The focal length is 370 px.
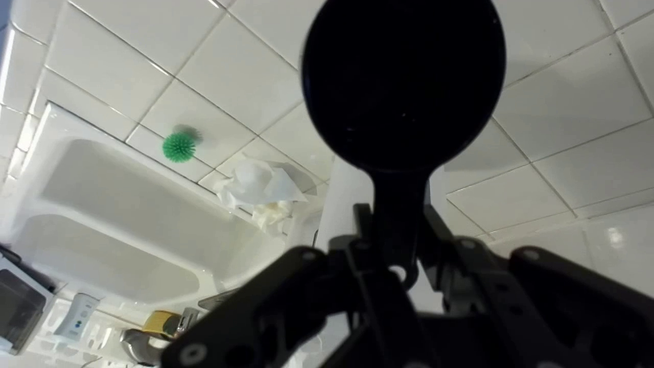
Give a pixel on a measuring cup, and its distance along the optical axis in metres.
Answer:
[403,87], 0.149 metres

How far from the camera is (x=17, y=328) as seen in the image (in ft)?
3.484

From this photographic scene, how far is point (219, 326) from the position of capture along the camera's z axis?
3.52 inches

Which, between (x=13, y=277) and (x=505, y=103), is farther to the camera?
(x=13, y=277)

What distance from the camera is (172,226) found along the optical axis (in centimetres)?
84.6

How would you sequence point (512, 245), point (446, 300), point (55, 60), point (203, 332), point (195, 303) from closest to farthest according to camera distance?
point (203, 332) → point (446, 300) → point (55, 60) → point (512, 245) → point (195, 303)

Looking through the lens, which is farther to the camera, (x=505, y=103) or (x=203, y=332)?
(x=505, y=103)

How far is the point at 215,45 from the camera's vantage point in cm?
36.2

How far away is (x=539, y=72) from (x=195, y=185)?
0.464m

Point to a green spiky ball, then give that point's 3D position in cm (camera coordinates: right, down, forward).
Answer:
[179, 147], at (-18.1, -4.5, 45.6)

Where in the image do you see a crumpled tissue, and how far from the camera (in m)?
(258, 181), 0.486 m

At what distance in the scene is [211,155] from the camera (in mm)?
501

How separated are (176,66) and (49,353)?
1.136 metres

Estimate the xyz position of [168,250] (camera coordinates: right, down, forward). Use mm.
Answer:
(-362, 150, 846)

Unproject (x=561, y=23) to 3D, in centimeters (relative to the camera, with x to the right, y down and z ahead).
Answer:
(18.4, -12.7, 29.6)

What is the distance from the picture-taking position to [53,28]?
375 millimetres

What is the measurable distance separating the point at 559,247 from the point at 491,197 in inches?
4.48

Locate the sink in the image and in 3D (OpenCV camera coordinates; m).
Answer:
(118,184), at (-0.419, 0.001, 0.748)

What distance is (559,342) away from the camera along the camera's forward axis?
77mm

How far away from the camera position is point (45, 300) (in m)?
1.112

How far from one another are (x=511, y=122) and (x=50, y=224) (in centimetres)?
97.2
